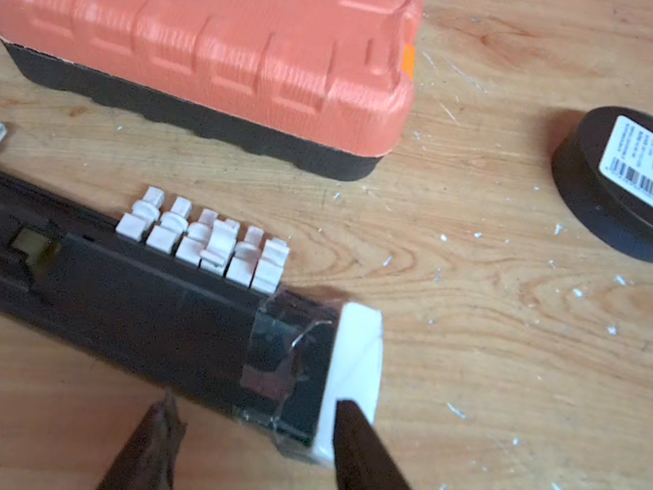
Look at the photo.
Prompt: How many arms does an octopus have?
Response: Eight

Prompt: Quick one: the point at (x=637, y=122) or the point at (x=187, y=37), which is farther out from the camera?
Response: point at (x=637, y=122)

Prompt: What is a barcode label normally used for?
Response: It lets a scanner identify an item.

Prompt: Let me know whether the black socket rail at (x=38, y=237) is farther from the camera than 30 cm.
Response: no

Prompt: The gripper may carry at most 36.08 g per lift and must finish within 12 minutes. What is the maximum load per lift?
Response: 36.08 g

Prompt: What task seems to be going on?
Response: Handling small white plastic pieces along a black rail

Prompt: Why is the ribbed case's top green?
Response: It isn't green; it's orange-red.

